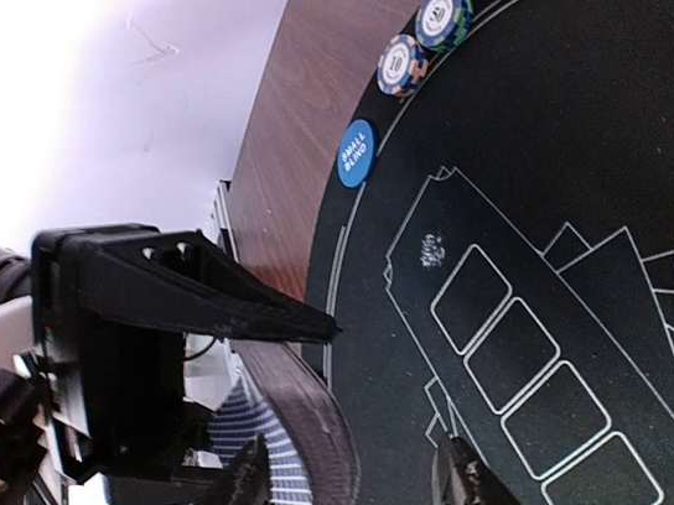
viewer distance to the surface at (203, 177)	70.9 cm
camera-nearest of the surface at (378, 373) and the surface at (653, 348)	the surface at (653, 348)
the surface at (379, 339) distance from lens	25.5 cm
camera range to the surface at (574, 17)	13.8 cm
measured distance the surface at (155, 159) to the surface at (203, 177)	9.4 cm
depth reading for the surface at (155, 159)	65.5 cm
